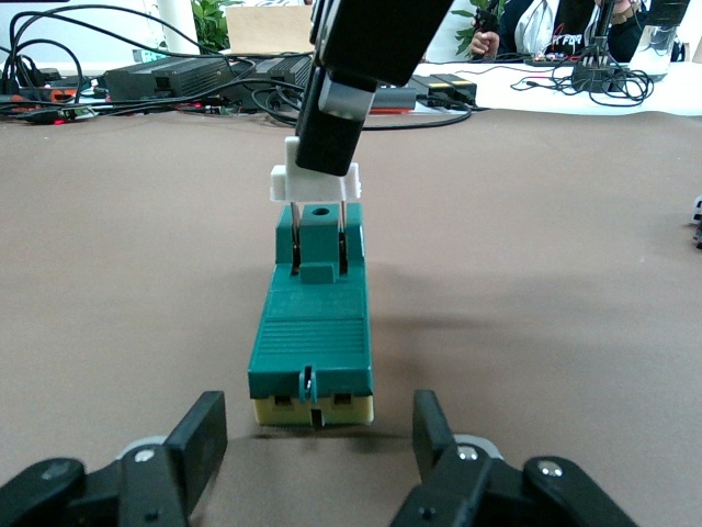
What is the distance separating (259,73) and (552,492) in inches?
25.99

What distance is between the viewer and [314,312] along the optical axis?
170 mm

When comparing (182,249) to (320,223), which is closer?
(320,223)

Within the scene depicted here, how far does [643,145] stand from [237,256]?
0.452 metres

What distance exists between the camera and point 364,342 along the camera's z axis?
0.508 feet

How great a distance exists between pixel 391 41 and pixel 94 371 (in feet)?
0.589

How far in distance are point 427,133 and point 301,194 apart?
0.361 meters

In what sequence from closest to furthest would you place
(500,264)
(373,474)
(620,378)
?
(373,474), (620,378), (500,264)

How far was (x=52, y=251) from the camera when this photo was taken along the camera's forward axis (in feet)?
0.906

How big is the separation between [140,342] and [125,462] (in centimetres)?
10.3

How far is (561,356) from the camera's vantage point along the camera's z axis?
0.615 feet

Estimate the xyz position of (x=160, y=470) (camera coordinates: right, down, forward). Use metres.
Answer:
(-0.048, 0.050, 0.104)

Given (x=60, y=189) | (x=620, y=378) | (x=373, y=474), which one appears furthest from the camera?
(x=60, y=189)

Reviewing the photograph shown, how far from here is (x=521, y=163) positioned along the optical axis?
0.413m

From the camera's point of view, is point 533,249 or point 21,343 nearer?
point 21,343

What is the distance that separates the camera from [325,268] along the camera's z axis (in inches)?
7.32

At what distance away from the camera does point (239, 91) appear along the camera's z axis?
619mm

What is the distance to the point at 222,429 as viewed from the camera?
0.150m

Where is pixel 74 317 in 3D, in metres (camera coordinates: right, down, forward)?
(-0.144, 0.026, 0.217)

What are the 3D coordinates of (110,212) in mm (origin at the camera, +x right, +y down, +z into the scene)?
(-190, -43, 328)

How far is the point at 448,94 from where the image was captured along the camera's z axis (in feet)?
2.202

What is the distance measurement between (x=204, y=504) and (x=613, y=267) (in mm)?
244

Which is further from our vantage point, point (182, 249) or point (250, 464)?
point (182, 249)
